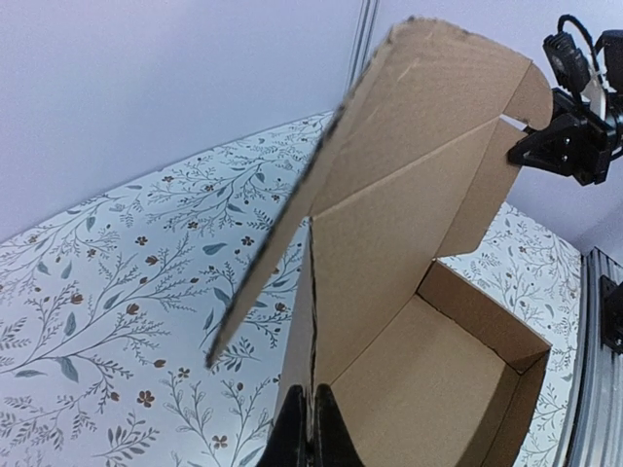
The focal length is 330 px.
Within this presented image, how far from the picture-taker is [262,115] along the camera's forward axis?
659 mm

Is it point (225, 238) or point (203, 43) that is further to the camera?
point (203, 43)

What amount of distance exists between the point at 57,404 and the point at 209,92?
0.508 m

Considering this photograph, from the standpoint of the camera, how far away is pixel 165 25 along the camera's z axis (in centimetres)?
39.3

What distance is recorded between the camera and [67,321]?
0.948ft

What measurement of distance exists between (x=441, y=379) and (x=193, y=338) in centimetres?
26.3

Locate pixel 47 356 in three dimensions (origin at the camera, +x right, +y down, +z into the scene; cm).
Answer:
(-27.0, 13.2, 25.2)

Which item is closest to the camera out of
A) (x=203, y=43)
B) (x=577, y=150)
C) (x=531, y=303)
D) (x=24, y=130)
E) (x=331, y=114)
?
(x=577, y=150)

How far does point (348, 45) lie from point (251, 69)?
1.040ft

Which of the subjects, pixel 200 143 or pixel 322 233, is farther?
pixel 200 143

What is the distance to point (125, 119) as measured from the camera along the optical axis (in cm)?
42.9

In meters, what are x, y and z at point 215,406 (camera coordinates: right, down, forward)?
(-0.084, 0.161, 0.264)

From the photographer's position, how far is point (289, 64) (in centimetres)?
63.5

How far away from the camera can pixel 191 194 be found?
19.12 inches

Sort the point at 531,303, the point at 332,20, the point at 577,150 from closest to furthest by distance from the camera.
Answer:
the point at 577,150, the point at 531,303, the point at 332,20

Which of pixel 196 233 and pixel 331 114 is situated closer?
pixel 196 233

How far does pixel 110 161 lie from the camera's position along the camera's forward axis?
0.445 m

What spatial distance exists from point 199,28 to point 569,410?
2.471 feet

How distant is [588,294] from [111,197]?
2.754ft

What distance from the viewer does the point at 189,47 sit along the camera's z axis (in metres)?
0.444

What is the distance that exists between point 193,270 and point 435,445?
1.067 feet

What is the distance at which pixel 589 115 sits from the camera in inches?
8.84

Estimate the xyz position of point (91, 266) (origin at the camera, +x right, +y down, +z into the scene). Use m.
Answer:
(-0.269, 0.046, 0.350)
